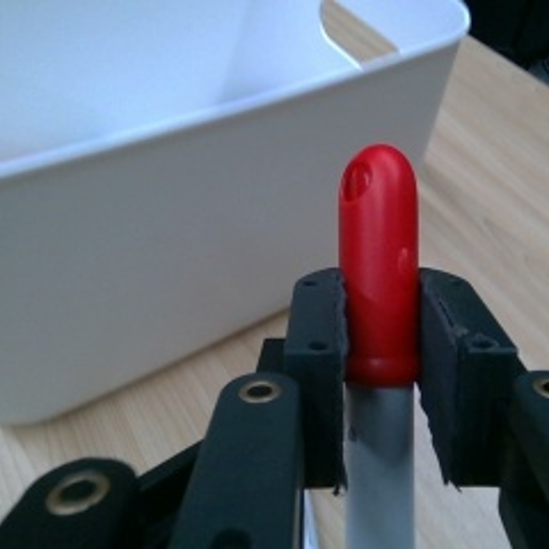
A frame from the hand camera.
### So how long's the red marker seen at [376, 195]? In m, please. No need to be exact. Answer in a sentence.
I'd guess 0.05 m.

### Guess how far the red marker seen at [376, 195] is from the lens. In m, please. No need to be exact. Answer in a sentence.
It's about 0.09 m away.

